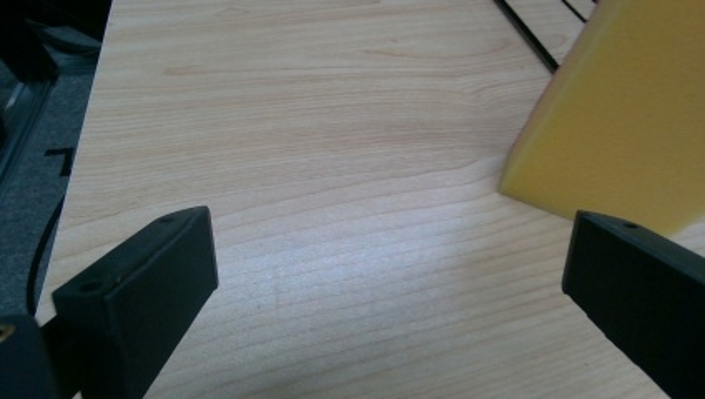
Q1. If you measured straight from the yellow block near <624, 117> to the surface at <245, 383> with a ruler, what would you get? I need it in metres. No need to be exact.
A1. 0.15 metres.

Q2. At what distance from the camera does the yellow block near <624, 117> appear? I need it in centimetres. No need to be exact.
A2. 12 centimetres.

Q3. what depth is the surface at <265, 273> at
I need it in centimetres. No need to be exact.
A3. 14 centimetres.

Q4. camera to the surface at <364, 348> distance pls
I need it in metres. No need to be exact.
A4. 0.13 metres.

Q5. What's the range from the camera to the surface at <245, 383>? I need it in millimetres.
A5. 120 millimetres.

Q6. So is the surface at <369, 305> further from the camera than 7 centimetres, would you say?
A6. Yes.

